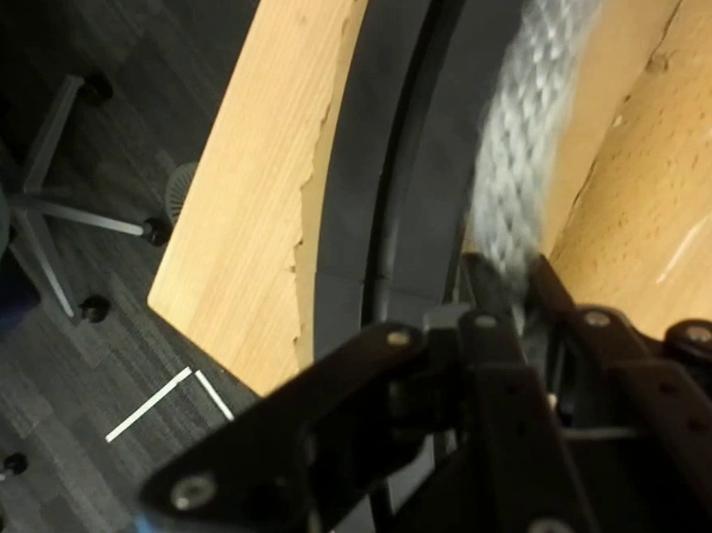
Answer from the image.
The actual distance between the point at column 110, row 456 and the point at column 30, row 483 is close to 0.4 m.
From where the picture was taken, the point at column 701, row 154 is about 0.3 m away.
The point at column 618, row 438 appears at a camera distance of 0.1 m.
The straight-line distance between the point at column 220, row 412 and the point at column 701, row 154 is 1.6 m.
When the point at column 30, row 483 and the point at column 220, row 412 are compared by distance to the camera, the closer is the point at column 220, row 412.
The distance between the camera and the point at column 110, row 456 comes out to 2.0 m.
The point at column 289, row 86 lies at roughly 0.4 m from the camera.
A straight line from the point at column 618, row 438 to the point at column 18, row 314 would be 2.1 m long.
